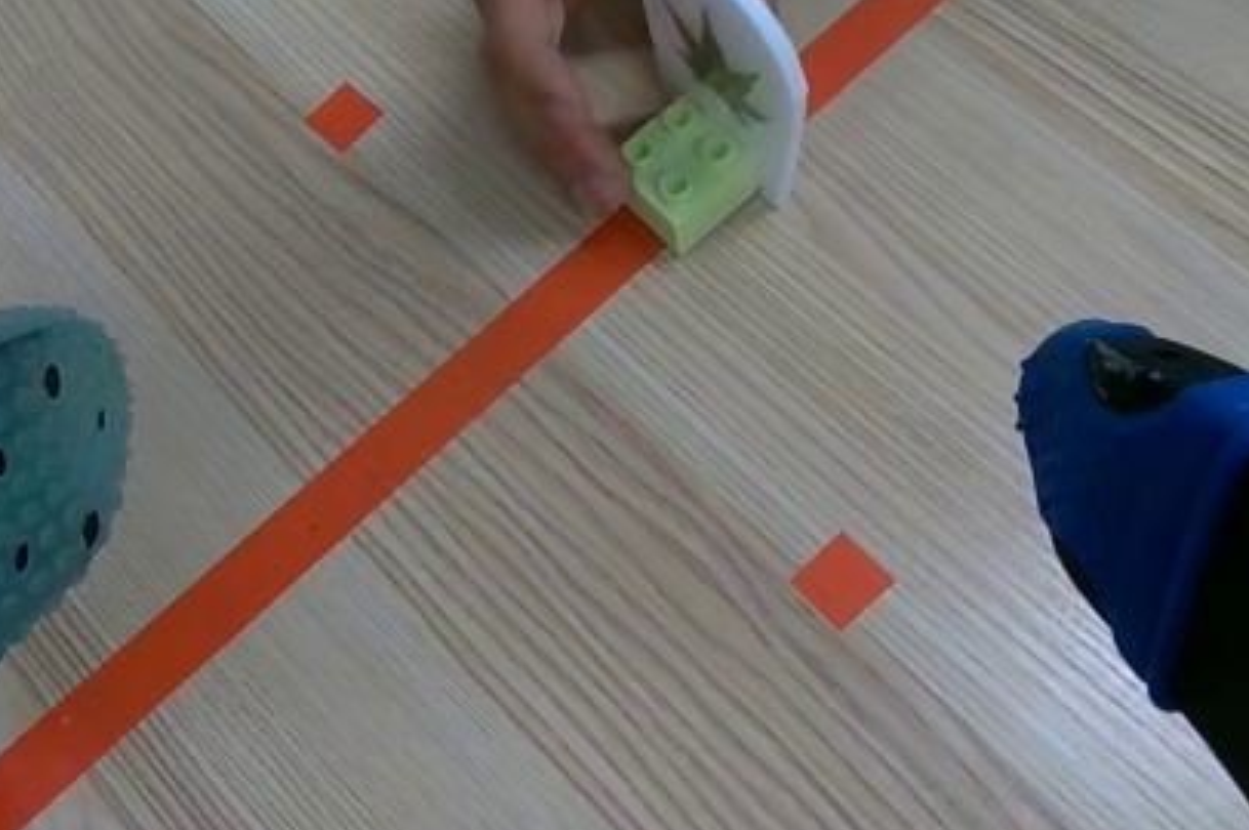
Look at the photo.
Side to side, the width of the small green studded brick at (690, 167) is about 1.4 inches.
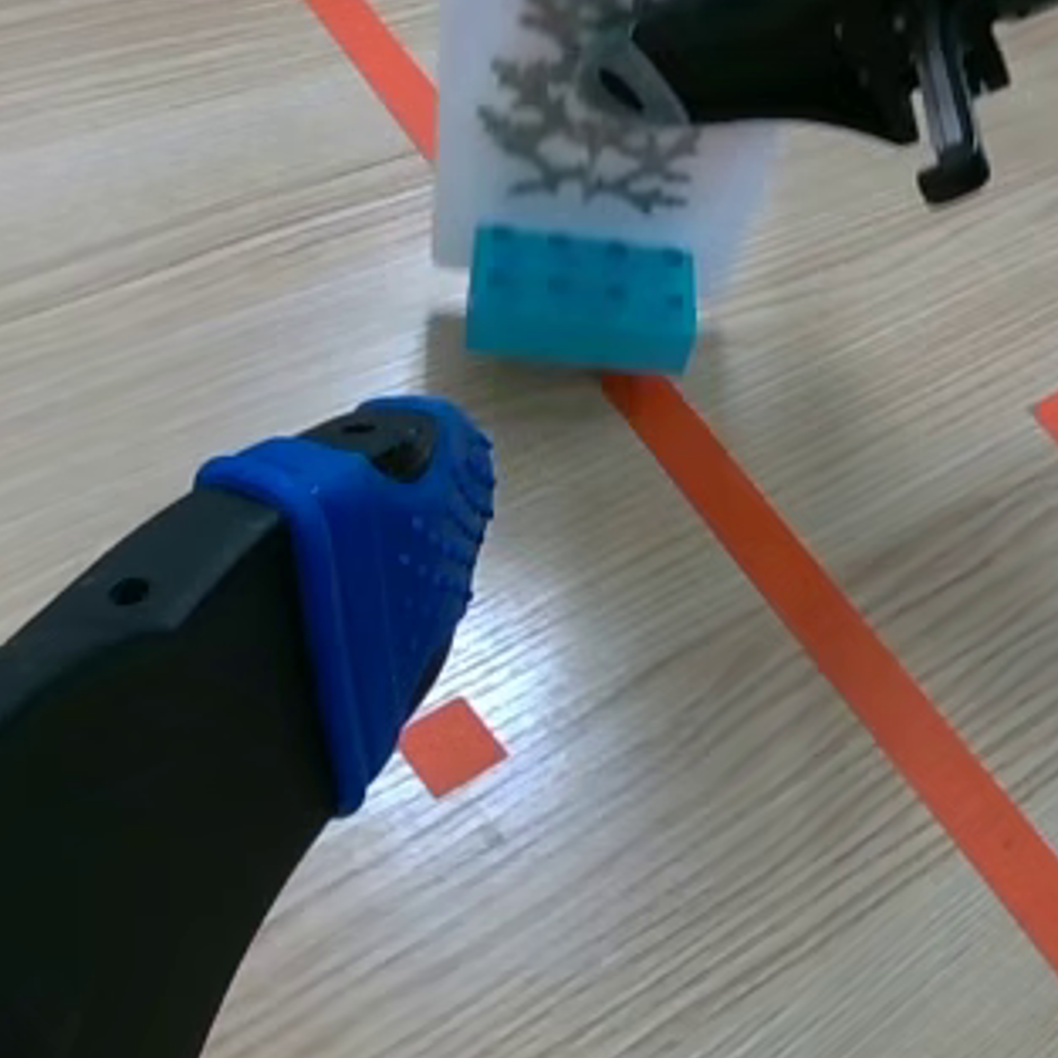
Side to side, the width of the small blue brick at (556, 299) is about 1.4 inches.
